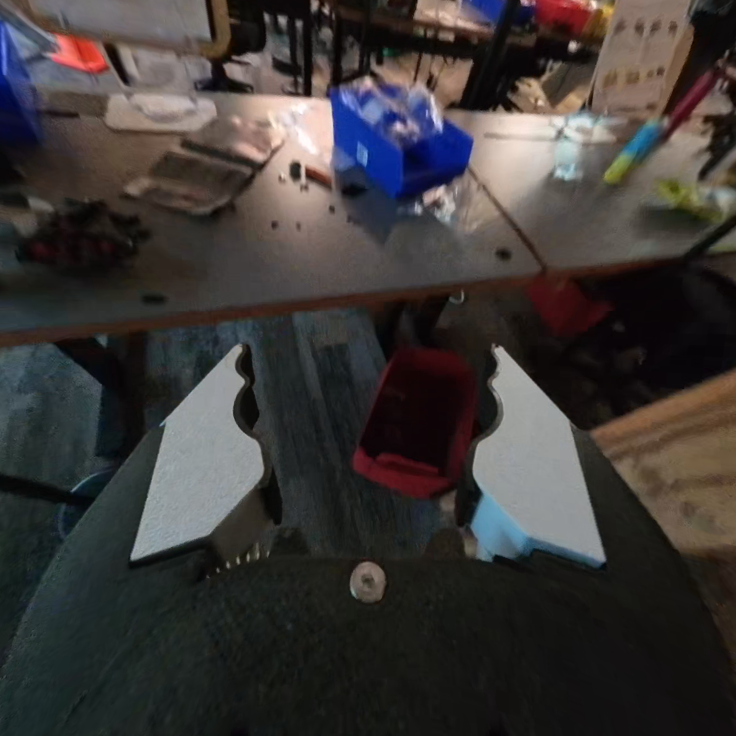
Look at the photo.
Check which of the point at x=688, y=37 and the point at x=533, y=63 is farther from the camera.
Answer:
The point at x=533, y=63 is the more distant one.
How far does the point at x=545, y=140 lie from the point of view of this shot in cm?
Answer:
103.5 centimetres, roughly.
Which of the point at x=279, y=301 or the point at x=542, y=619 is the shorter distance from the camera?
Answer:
The nearer one is the point at x=542, y=619.
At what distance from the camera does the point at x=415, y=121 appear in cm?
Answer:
The point at x=415, y=121 sits about 68.2 centimetres away.
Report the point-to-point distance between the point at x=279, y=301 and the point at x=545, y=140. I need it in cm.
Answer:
Somewhere around 111.9 centimetres.
